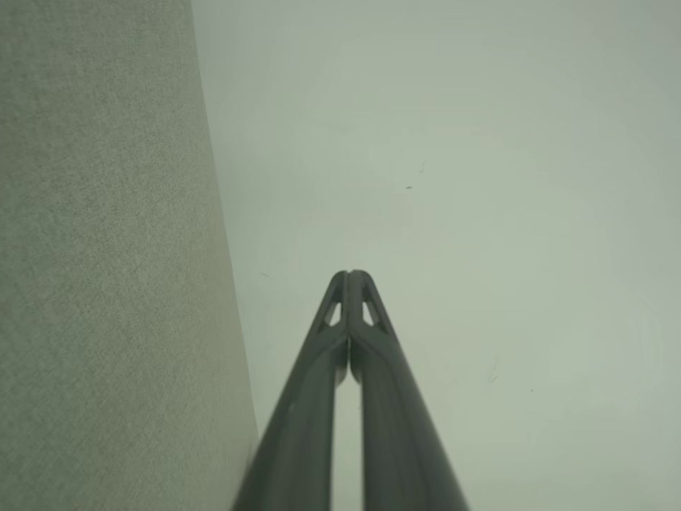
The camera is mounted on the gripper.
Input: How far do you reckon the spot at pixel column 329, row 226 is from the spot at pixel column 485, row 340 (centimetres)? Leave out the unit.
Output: 36.9
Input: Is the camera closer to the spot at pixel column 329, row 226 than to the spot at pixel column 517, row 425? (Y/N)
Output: Y
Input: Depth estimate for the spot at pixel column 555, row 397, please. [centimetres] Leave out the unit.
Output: 70.8
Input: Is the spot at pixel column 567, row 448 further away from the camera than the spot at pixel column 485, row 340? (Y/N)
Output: Y
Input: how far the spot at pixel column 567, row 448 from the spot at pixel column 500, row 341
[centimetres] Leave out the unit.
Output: 37.2
